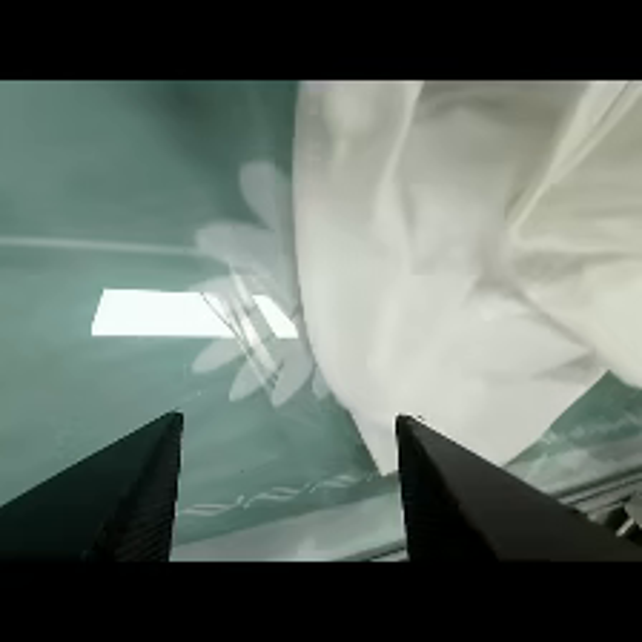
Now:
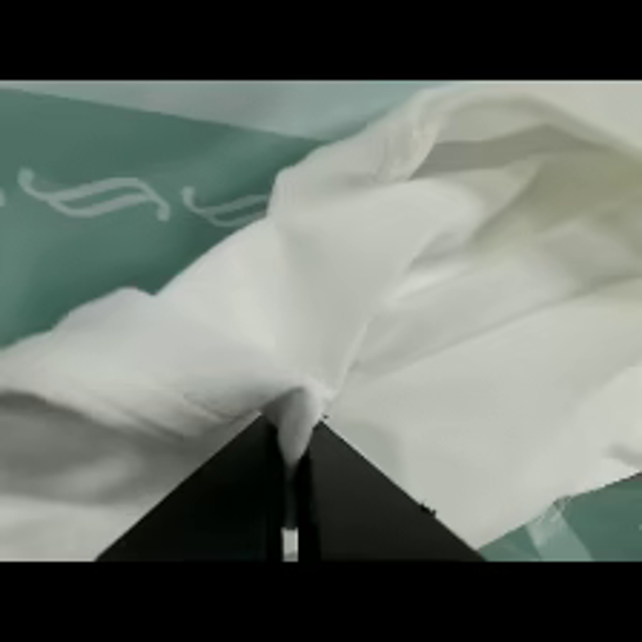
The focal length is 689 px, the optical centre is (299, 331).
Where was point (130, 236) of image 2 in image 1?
out of view
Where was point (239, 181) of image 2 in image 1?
out of view
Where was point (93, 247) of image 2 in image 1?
out of view
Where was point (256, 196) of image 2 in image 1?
out of view
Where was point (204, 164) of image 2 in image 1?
out of view
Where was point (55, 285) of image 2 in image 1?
out of view
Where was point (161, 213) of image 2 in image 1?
out of view
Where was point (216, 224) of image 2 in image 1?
out of view
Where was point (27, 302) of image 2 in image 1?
out of view
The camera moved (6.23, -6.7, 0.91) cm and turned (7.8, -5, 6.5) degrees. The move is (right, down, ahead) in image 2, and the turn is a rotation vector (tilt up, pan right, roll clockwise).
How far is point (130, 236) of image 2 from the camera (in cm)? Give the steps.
In image 1: out of view, so can't triangulate
Depth by eye ≈ 15.5 cm
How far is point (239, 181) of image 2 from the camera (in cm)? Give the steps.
In image 1: out of view, so can't triangulate
Depth by eye ≈ 16.3 cm
